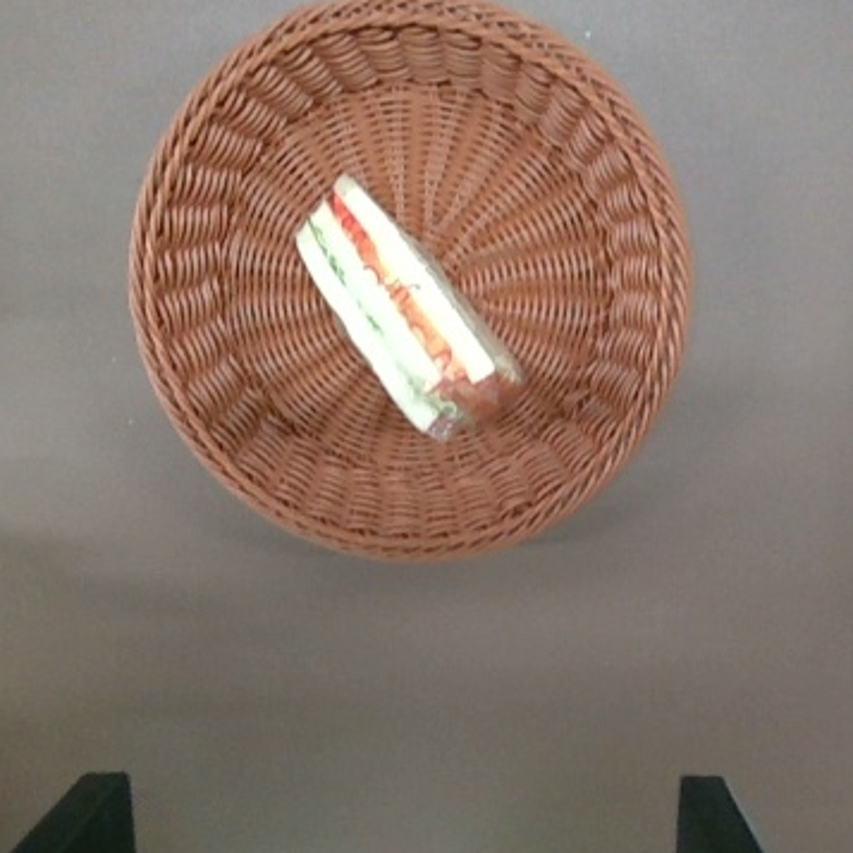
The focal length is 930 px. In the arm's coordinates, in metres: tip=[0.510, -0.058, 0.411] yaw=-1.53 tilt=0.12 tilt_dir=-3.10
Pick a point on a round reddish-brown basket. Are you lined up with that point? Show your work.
Round reddish-brown basket: pixel (493, 139)
Spot straight below the gripper: (451, 435)
Error right in the image ~ 0.023 m
Error up in the image ~ 0.138 m
Image right, in the arm's axes = (cos(yaw), sin(yaw)) = (cos(-1.53), sin(-1.53)) = (0.041, -0.999)
Image up, in the arm's axes = (-sin(yaw), cos(yaw)) = (0.999, 0.041)
Move = error right * image right + error up * image up = 0.023 * (0.041, -0.999) + 0.138 * (0.999, 0.041) = (0.139, -0.017) m
New position = tip + move = (0.510, -0.058) + (0.139, -0.017) = (0.649, -0.075) m
Length of the move = sqrt(0.139**2 + (-0.017)**2) = 0.140 m
Lined up (within 0.02 m)? 0.140 >= 0.02, so no
